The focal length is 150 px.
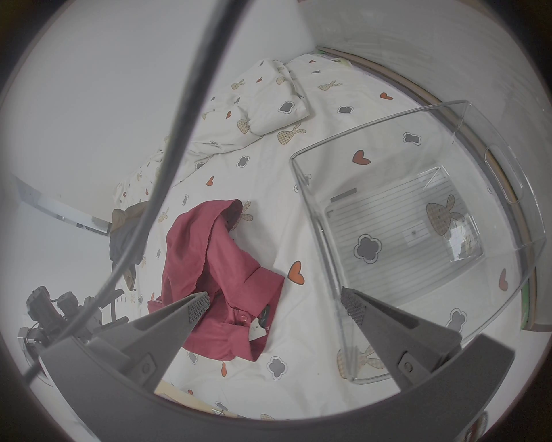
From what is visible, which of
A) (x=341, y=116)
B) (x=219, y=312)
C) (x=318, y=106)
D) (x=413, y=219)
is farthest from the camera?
(x=318, y=106)

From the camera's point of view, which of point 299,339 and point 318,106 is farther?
point 318,106

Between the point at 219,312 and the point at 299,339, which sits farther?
the point at 219,312

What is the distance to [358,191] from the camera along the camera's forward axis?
0.261 m

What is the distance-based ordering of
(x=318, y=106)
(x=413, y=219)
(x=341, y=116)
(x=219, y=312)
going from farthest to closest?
(x=318, y=106), (x=341, y=116), (x=219, y=312), (x=413, y=219)

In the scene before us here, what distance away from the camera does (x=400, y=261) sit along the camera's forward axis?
0.195m

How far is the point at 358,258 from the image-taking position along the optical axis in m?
0.228

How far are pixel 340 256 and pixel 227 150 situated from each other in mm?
476

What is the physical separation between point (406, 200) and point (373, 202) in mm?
65

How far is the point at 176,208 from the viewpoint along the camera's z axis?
0.541 meters

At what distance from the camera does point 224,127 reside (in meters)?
0.452

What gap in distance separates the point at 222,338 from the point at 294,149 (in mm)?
451

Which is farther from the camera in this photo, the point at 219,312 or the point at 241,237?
the point at 241,237

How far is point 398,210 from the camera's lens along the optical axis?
0.719 feet

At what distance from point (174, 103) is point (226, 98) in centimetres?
41.1

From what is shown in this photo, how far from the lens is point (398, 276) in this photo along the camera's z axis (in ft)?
0.621

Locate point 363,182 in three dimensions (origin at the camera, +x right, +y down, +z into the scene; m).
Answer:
(0.171, -0.076, 0.261)

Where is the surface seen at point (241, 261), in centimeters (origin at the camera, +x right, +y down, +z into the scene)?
(-5.8, 6.7, 24.2)

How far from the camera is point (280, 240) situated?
29.5 centimetres

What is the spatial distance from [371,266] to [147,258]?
33.14 inches

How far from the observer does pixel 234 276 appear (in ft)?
0.778

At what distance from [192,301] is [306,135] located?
1.358ft

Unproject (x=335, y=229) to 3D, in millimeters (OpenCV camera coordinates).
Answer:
(108, 14, 261)
